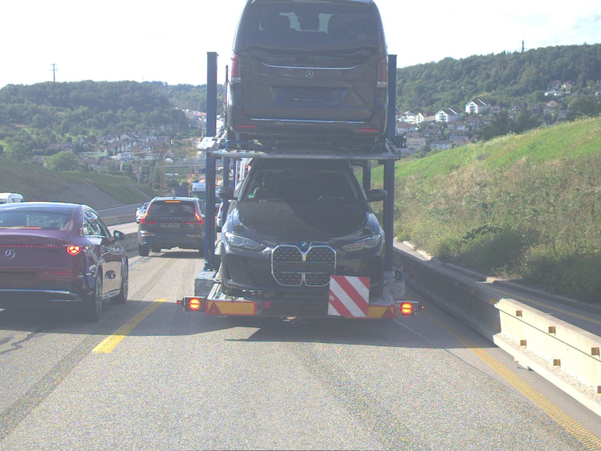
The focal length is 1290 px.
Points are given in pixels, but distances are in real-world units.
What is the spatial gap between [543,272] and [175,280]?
682 centimetres

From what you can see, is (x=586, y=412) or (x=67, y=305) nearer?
(x=586, y=412)

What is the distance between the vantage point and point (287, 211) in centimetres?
1581

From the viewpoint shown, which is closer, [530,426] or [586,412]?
[530,426]

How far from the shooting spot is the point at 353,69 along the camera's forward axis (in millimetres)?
14137

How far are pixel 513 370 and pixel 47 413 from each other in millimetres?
4579

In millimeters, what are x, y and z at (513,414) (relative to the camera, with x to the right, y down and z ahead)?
(1530, 1350, 9279)

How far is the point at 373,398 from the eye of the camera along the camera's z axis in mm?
10022

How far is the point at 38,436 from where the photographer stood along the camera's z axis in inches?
326

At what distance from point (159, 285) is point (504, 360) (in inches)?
450

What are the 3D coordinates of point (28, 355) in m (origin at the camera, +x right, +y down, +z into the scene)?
(-2.65, 1.26, 12.48)

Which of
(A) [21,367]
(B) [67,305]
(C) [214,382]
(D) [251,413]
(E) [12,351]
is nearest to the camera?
(D) [251,413]

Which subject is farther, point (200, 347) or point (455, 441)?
point (200, 347)

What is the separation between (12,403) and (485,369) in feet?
14.5

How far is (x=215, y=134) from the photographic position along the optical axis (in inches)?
557

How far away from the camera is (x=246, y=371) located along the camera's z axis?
451 inches

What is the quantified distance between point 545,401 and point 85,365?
430 centimetres

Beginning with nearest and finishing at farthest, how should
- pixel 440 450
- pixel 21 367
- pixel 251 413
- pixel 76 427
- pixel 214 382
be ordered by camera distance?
pixel 440 450, pixel 76 427, pixel 251 413, pixel 214 382, pixel 21 367

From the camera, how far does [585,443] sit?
8244mm

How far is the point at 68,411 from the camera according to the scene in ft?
30.3

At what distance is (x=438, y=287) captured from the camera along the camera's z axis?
2044 centimetres

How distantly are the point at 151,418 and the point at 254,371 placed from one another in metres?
2.48

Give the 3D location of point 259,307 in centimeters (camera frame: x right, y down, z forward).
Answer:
(-44, 87, 1373)
